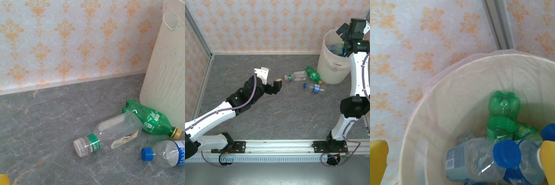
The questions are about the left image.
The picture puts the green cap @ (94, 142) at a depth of 16.3 in.
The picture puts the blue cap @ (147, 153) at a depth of 16.3 in.
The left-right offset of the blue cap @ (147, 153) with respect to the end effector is 4.0 in to the right.
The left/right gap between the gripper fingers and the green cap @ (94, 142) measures 0.6 in to the left.
